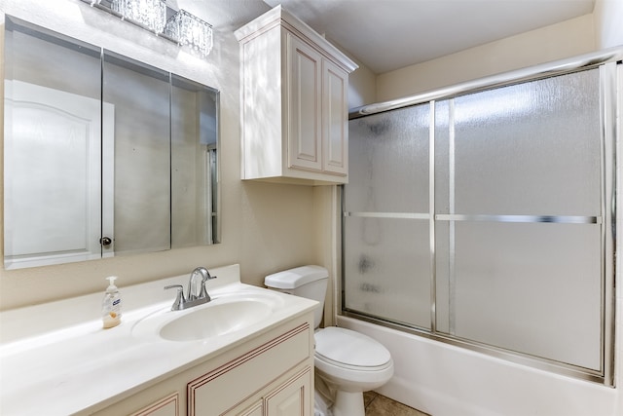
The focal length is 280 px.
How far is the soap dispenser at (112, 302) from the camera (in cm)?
93.6
